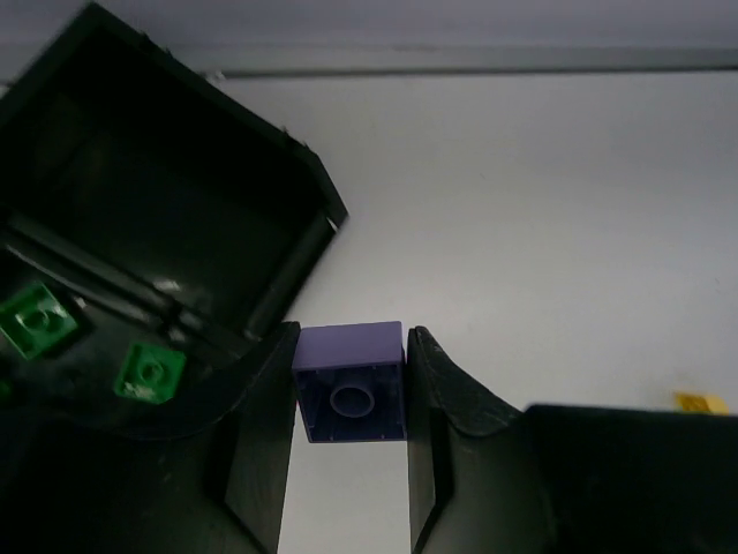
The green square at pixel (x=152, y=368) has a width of 1.3 in.
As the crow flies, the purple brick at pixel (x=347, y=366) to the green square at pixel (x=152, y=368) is 7.6 in.
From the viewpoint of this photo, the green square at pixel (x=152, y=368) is 10.5 in away.
